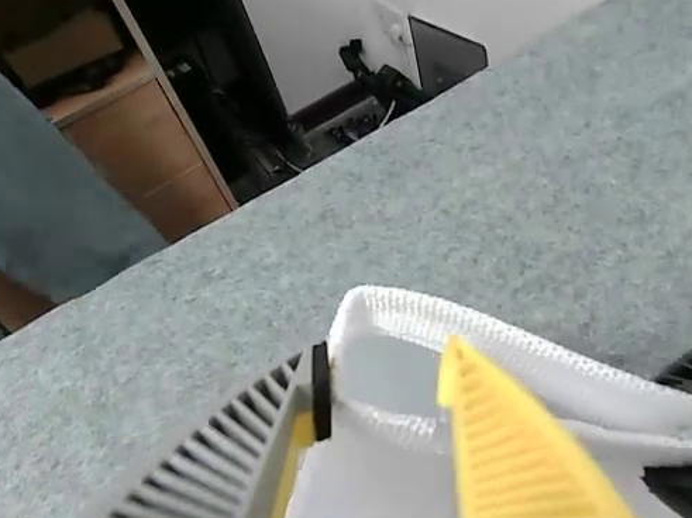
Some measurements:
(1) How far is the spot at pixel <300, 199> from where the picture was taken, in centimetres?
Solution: 54.7
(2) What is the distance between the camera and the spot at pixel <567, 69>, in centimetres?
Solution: 56.8
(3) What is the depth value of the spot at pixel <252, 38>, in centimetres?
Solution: 163.1
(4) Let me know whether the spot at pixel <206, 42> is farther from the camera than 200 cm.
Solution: No
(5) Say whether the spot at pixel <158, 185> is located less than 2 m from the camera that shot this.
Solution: Yes
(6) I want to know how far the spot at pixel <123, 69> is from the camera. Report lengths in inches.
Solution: 49.7
